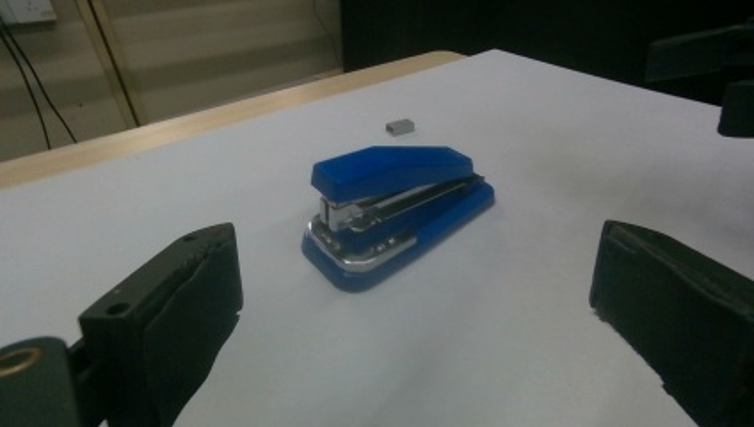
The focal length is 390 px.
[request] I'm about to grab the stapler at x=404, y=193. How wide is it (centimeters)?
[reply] About 7.1 cm
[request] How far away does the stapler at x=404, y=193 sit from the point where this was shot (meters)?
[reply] About 0.230 m
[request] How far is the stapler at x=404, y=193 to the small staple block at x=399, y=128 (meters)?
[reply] About 0.139 m
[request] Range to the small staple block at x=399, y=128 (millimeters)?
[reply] About 353 mm
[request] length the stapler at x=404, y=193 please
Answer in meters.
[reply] About 0.113 m
